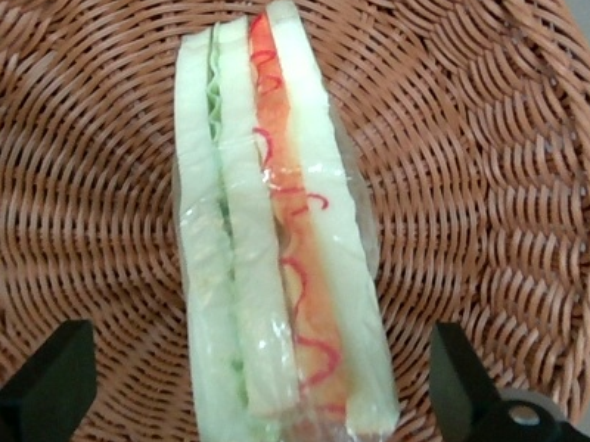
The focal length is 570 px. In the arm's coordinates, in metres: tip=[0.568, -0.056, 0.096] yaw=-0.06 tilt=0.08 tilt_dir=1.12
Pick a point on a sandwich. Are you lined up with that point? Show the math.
Sandwich: at (275, 260)
Spot straight below the gripper: (266, 332)
Gap right in the picture ≈ 0.003 m
Gap up in the picture ≈ 0.025 m
Picture right, in the arm's axes = (cos(yaw), sin(yaw)) = (cos(-0.06), sin(-0.06)) = (0.998, -0.060)
Picture up, in the arm's axes = (-sin(yaw), cos(yaw)) = (0.060, 0.998)
Move = gap right × picture right + gap up × picture up = 0.003 × (0.998, -0.060) + 0.025 × (0.060, 0.998) = (0.004, 0.025) m
Goal = tip + move = (0.568, -0.056) + (0.004, 0.025) = (0.572, -0.031) m
Distance to move = √(0.004² + 0.025²) = 0.025 m
Lined up (within 0.02 m)? 0.025 ≥ 0.02, so no
